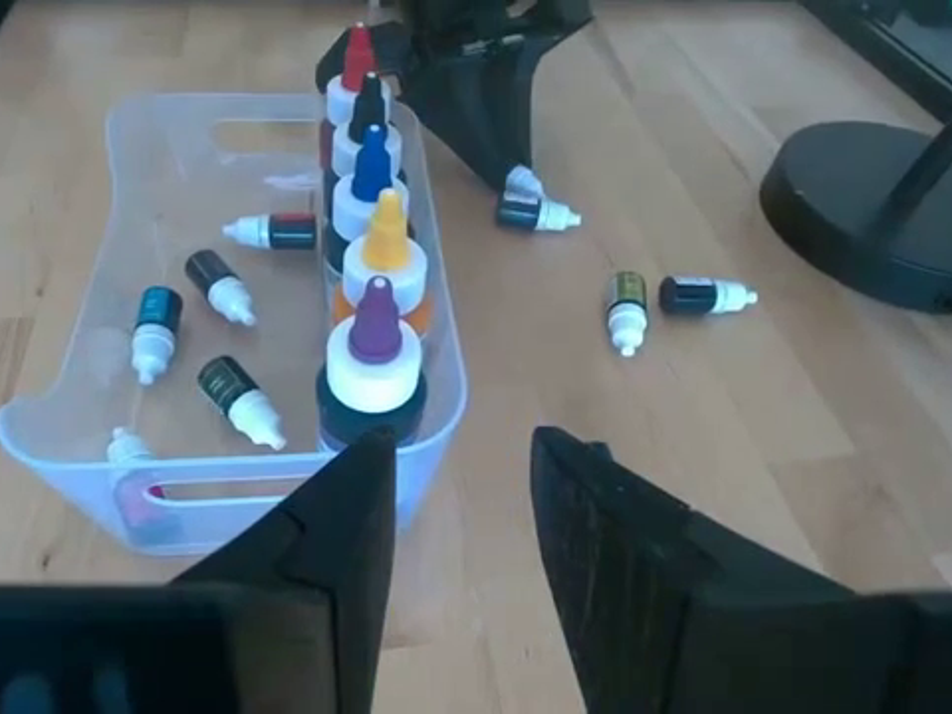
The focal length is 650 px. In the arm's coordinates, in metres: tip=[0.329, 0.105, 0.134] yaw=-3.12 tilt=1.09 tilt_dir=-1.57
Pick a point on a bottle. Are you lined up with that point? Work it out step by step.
Bottle: at (161, 300)
Going straight down, the gripper lands at: (427, 698)
Error right in the picture: about -0.121 m
Error up in the picture: about 0.159 m
Picture right, in the arm's axes = (cos(yaw), sin(yaw)) = (cos(-3.12), sin(-3.12)) = (-1.000, -0.022)
Picture up, in the arm's axes = (-sin(yaw), cos(yaw)) = (0.022, -1.000)
Move = error right * picture right + error up * picture up = -0.121 * (-1.000, -0.022) + 0.159 * (0.022, -1.000) = (0.124, -0.156) m
New position = tip + move = (0.329, 0.105) + (0.124, -0.156) = (0.453, -0.051) m
Distance to move = sqrt(0.124^2 + (-0.156)^2) = 0.199 m
Lined up (within 0.02 m)? 0.199 >= 0.02, so no
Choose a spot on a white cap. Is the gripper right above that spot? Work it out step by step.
White cap: at (254, 417)
Going straight down, the gripper lands at: (427, 698)
Error right in the picture: about -0.069 m
Error up in the picture: about 0.098 m
Picture right, in the arm's axes = (cos(yaw), sin(yaw)) = (cos(-3.12), sin(-3.12)) = (-1.000, -0.022)
Picture up, in the arm's axes = (-sin(yaw), cos(yaw)) = (0.022, -1.000)
Move = error right * picture right + error up * picture up = -0.069 * (-1.000, -0.022) + 0.098 * (0.022, -1.000) = (0.071, -0.096) m
New position = tip + move = (0.329, 0.105) + (0.071, -0.096) = (0.400, 0.009) m
Distance to move = sqrt(0.071^2 + (-0.096)^2) = 0.119 m
Lined up (within 0.02 m)? 0.119 >= 0.02, so no
